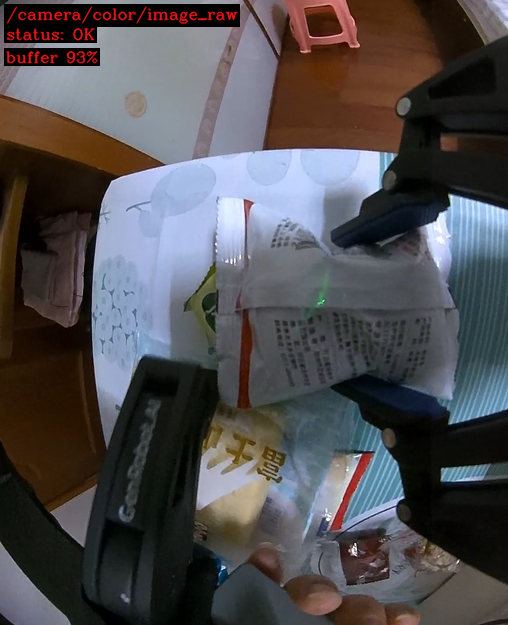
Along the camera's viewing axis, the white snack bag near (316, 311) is 0.10 m out.
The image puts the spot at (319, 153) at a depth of 0.13 m.
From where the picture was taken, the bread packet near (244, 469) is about 0.12 m away.
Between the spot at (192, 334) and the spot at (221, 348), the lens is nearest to the spot at (221, 348).
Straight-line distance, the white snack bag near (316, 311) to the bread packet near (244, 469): 0.08 m.
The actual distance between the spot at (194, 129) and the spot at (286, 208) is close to 0.50 m.
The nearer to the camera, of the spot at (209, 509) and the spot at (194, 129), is the spot at (209, 509).
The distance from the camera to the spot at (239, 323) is 0.11 m.
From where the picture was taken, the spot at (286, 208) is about 0.14 m away.
